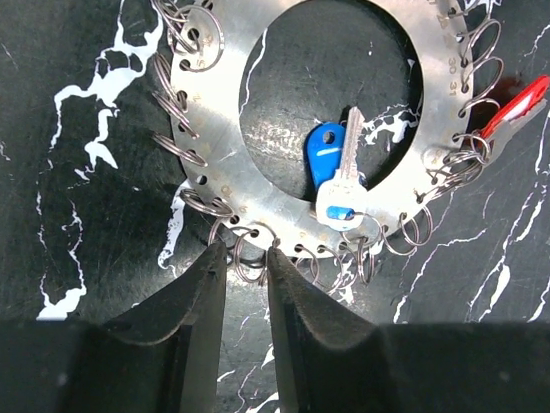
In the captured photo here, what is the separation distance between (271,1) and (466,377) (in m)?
0.150

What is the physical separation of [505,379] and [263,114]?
0.144 m

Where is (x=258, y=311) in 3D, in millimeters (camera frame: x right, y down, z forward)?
(-8, 50, 188)

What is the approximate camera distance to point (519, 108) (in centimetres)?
20.1

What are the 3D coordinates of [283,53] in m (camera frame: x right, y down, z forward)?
(0.003, -0.063, 0.160)

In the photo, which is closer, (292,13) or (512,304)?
(292,13)

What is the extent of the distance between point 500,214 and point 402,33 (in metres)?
0.119

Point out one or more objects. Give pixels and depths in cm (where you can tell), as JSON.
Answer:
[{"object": "plain key", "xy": [348, 164], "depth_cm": 17.6}, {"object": "blue-headed key", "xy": [323, 149], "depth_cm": 17.3}, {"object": "keyring", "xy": [228, 94]}, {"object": "red-headed key", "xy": [518, 104], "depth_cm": 19.6}]

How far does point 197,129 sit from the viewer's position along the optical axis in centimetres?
15.2

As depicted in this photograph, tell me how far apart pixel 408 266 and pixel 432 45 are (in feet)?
0.360

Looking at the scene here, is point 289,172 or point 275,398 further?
point 275,398

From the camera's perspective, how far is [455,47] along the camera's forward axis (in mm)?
180

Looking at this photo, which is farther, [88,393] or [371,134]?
[371,134]

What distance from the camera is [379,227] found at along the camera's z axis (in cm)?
19.4

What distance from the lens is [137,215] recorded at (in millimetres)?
156

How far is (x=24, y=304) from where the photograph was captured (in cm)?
14.9

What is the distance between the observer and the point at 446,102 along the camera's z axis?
0.610ft

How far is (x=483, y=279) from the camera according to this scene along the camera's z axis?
0.236 m
